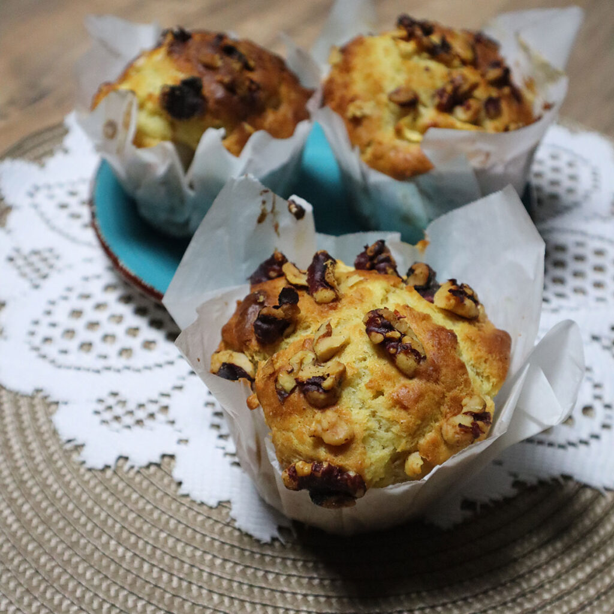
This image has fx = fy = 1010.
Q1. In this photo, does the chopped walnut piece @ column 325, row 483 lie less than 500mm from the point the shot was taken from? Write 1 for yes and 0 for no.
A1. 1

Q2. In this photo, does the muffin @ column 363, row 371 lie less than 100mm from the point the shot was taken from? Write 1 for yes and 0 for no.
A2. 0

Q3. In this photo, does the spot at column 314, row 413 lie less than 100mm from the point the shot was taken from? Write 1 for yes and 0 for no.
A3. 0

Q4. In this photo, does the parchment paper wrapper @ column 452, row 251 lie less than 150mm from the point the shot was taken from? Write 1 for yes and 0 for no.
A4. 0

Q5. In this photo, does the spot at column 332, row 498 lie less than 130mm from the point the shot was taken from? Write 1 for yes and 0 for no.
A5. 0

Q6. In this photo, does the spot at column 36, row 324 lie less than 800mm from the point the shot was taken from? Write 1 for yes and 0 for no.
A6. 1

